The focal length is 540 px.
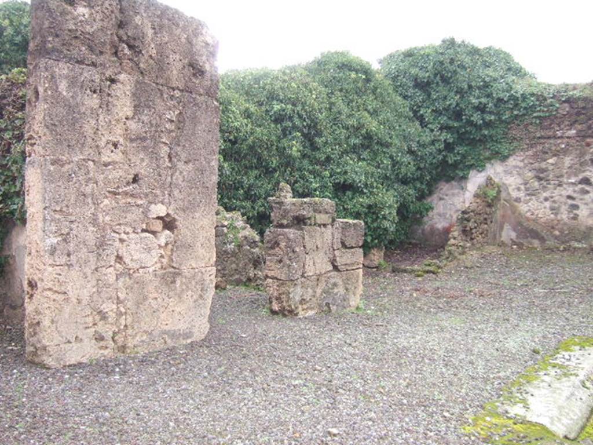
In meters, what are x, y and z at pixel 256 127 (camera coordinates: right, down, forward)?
(-0.90, -2.12, 12.07)

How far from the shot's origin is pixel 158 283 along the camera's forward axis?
5.13 m

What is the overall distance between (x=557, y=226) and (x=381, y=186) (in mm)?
5334

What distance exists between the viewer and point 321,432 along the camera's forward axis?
12.0ft

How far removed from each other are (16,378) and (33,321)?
1.53ft

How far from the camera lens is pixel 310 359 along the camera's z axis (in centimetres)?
530

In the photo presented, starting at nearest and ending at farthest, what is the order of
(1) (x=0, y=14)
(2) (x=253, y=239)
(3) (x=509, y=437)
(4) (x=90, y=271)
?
(3) (x=509, y=437) → (4) (x=90, y=271) → (2) (x=253, y=239) → (1) (x=0, y=14)

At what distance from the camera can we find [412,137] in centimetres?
1541

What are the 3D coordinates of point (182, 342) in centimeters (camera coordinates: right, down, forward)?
(-114, 119, 538)

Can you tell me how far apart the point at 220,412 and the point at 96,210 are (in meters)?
2.06

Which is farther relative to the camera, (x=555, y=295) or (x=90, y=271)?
(x=555, y=295)

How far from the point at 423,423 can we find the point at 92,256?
3007 mm

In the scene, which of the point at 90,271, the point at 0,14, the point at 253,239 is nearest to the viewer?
the point at 90,271

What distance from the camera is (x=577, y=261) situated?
13.1 m

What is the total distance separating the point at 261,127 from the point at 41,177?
809 centimetres

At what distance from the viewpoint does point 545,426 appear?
160 inches

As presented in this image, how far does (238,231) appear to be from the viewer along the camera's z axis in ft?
32.3

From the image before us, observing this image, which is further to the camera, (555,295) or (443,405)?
(555,295)

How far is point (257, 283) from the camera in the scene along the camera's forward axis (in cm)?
967

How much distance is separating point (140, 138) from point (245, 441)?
113 inches

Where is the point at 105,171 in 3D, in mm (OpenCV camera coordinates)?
(-1677, -445, 4762)

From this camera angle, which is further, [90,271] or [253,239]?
[253,239]

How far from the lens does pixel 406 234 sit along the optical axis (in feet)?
53.1
